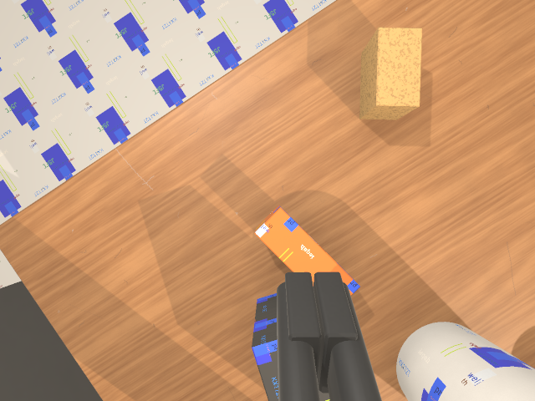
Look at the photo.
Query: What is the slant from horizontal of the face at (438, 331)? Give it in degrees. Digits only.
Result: 87
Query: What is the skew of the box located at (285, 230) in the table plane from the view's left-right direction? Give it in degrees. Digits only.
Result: 45
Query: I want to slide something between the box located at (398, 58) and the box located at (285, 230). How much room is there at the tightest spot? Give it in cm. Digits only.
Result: 11.0
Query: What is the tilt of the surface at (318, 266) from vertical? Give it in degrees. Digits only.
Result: 90
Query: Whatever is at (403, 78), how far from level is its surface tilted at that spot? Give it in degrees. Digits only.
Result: 0
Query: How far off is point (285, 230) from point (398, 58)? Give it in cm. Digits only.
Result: 16.1
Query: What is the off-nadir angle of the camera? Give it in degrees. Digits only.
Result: 1
